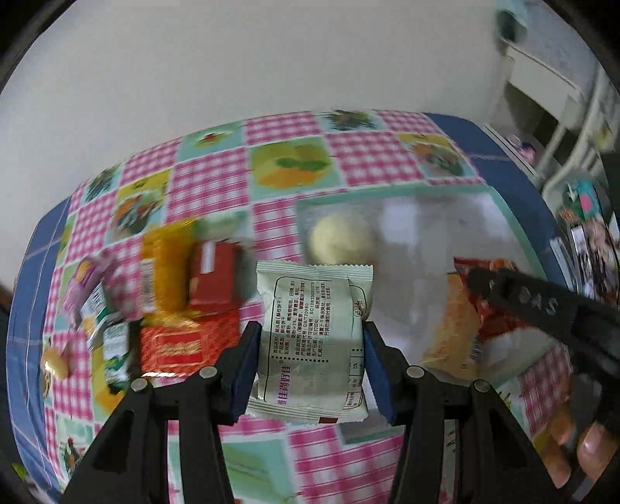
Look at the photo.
range to the surface at (363, 207): 25.8 centimetres.
range to the surface at (305, 64): 29.8 centimetres.
range to the surface at (223, 332): 20.2 centimetres.
range to the surface at (209, 329): 20.1 centimetres.
range to the surface at (299, 449): 15.6 centimetres.
